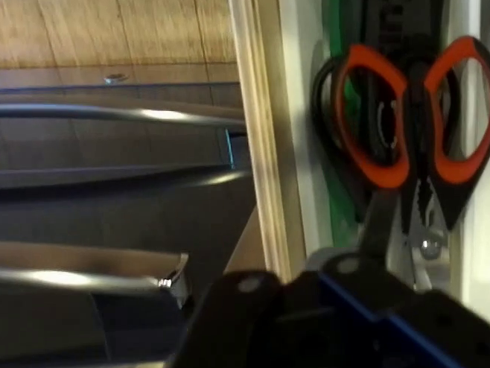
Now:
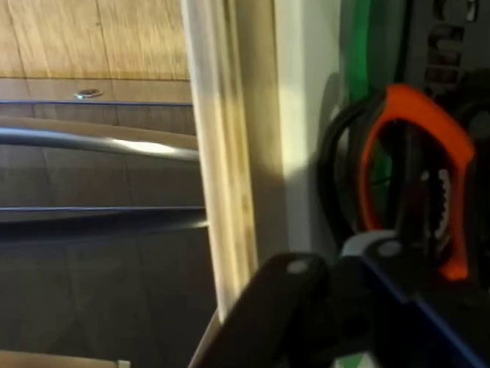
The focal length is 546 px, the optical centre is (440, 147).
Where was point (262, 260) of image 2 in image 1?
[278, 150]
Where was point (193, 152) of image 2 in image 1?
[215, 118]
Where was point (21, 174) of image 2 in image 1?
[71, 145]
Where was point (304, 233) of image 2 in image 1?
[304, 144]
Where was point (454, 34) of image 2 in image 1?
[396, 10]
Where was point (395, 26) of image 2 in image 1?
[357, 7]
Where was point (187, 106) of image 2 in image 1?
[200, 83]
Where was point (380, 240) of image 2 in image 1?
on the gripper
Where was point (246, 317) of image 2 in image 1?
on the gripper
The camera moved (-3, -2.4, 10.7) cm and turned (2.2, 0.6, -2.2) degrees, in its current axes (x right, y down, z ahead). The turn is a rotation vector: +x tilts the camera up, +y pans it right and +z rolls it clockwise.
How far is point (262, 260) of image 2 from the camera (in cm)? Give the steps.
Match in image 1: (278, 150)
Lens distortion: small
With the camera's turn undone = (278, 150) rotated by (-2.2, -0.6, 2.2) degrees = (271, 165)
Disparity in y = 165 - 260 = -95 px
Pixels from centre = 165 - 147 = 18 px
Depth = (focal length · move down - pixels from centre · move ahead) / disparity = (546 · (-2.4) - 18 · 10.7) / (-95) = (-1310.4 - 192.6) / (-95) = -1503 / (-95) = 15.8 cm
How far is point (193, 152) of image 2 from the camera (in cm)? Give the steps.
Match in image 1: (215, 118)
Lens distortion: small
With the camera's turn undone = (215, 118) rotated by (-2.2, -0.6, 2.2) degrees = (210, 130)
Disparity in y = 130 - 152 = -22 px
Pixels from centre = 130 - 147 = -17 px
Depth = (focal length · move down - pixels from centre · move ahead) / disparity = (546 · (-2.4) - (-17) · 10.7) / (-22) = (-1310.4 - (-181.9)) / (-22) = -1128.5 / (-22) = 51.3 cm
